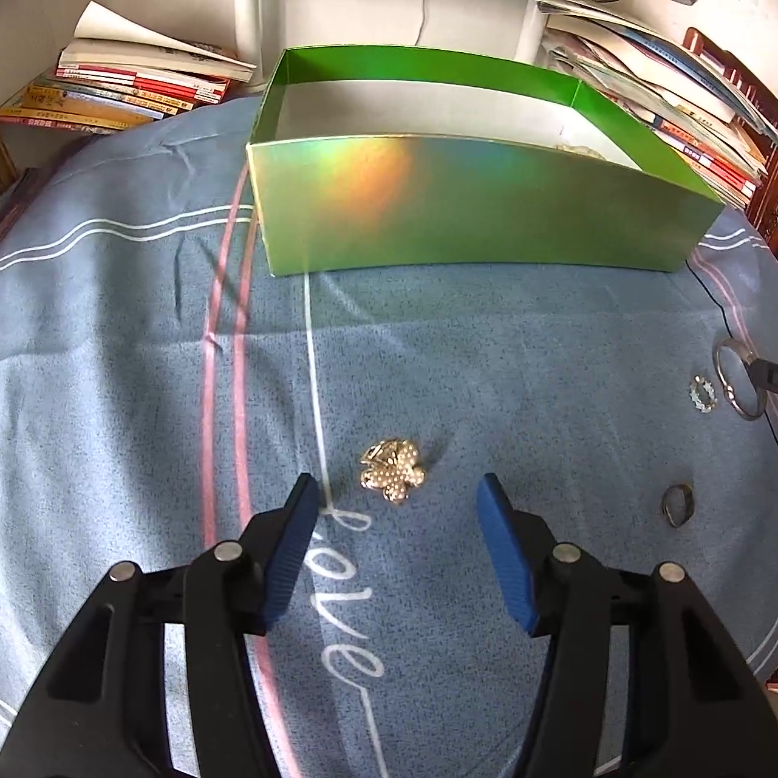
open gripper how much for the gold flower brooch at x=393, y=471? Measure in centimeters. The gold flower brooch at x=393, y=471: about 2.3 centimeters.
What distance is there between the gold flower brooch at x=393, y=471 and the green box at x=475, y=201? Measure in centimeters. 11.8 centimeters
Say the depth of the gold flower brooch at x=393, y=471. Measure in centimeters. Close to 13.0 centimeters.
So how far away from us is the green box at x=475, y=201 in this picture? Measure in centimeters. 14.7 centimeters.
